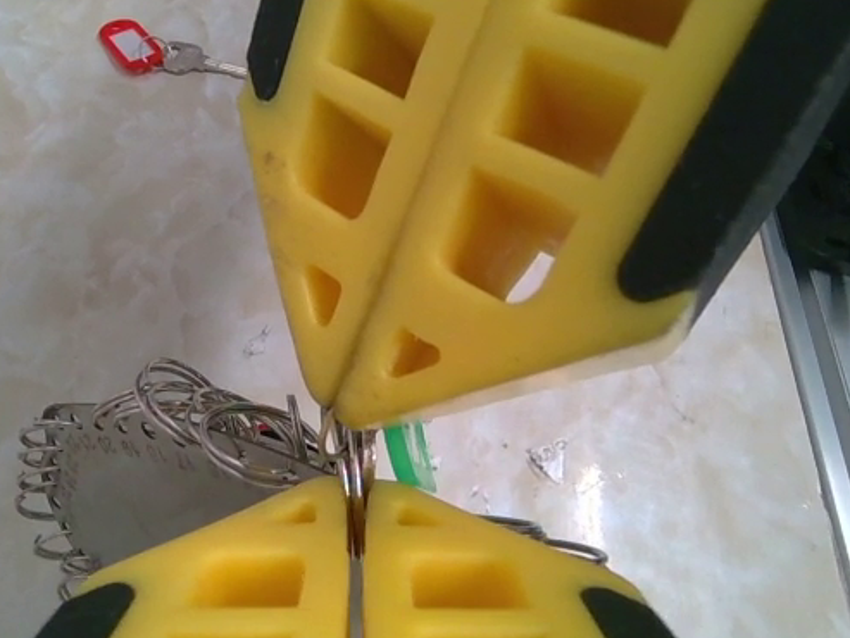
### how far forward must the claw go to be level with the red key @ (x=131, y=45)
30 cm

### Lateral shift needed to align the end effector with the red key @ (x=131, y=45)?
Left: 12 cm

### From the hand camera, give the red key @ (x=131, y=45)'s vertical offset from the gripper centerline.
Up: 2 cm

